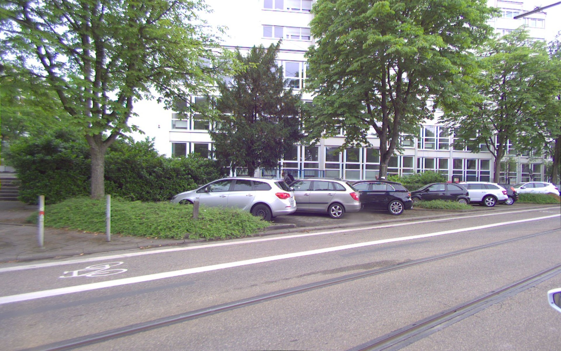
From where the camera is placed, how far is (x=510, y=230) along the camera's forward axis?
28.3 ft

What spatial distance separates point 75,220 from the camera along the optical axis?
7.77 metres

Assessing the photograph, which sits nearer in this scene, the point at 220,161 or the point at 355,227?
the point at 355,227

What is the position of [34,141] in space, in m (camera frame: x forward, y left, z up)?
(11.13, 9.60, 1.33)

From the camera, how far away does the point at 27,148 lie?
36.5 feet

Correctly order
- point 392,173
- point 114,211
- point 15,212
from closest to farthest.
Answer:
point 114,211 < point 15,212 < point 392,173

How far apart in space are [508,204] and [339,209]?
529 inches

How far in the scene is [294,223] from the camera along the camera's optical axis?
368 inches

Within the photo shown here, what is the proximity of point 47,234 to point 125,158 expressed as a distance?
6372 millimetres

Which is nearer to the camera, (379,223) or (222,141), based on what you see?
(379,223)

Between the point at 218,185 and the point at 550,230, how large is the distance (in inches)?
432

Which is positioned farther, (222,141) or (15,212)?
(222,141)

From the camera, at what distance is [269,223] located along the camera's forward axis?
8.43 m

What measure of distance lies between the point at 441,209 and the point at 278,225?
949 cm

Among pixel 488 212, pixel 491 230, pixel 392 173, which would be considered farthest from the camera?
pixel 392 173

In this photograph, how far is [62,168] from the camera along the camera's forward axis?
11.5 m

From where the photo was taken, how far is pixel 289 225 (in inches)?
343

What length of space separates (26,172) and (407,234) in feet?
44.4

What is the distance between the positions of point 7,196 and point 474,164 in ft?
141

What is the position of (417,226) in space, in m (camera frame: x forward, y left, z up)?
(9.01, -4.21, -1.48)

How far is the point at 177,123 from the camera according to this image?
941 inches

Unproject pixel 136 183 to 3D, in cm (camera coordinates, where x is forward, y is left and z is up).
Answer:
(1297, 661, -26)

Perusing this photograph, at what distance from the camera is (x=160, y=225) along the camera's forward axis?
285 inches
